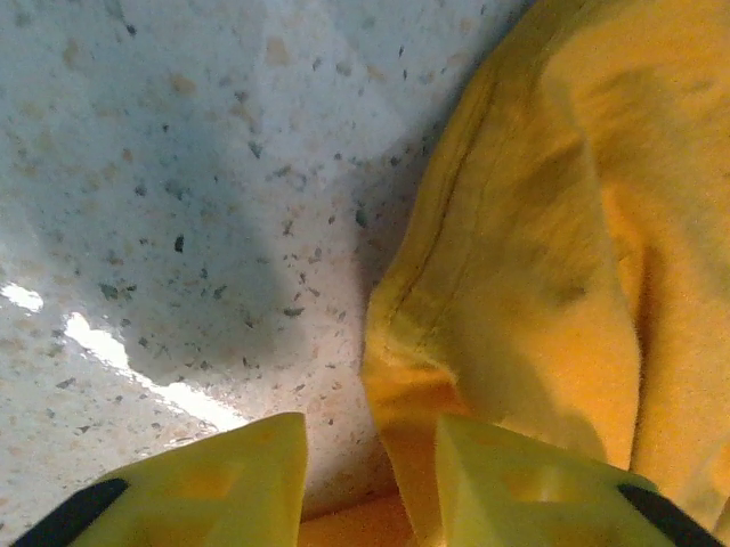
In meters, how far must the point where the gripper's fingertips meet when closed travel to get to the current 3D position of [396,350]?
0.019

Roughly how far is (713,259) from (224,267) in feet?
0.400

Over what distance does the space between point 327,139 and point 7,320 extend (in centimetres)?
6.8

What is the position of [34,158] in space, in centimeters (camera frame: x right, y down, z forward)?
(-5.3, -1.8, 7.1)

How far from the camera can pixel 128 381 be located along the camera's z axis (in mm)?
92

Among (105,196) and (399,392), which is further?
(399,392)

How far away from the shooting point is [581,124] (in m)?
0.098

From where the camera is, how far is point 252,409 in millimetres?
107

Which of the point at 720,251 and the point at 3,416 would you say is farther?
the point at 720,251

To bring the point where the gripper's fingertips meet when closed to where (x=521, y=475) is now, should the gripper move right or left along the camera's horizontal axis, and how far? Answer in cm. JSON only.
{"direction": "right", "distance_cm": 2.4}

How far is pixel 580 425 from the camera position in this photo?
0.118m

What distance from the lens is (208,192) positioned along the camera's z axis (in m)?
0.083

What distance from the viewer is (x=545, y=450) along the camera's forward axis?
2.84 inches

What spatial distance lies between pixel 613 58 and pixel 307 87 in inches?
2.62

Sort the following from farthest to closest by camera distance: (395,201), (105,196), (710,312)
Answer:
(710,312) → (395,201) → (105,196)

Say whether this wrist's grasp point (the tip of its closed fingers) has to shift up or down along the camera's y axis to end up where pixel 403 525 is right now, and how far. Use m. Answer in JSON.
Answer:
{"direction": "down", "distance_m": 0.040}

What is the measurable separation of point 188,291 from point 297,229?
0.025m

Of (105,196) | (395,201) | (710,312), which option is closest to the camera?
(105,196)

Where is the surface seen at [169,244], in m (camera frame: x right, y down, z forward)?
(-0.037, -0.005, 0.084)

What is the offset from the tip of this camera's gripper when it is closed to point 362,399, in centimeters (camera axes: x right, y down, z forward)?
(-0.2, -0.1, 2.5)

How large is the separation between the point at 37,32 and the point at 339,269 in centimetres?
6.5

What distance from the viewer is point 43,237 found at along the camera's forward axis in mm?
76

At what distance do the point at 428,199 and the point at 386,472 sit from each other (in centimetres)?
8.6

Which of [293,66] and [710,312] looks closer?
[293,66]

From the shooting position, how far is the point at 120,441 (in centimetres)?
9.8

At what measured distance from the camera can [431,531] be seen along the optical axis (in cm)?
10.6

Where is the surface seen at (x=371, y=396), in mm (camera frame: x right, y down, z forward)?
(2, 31, 112)
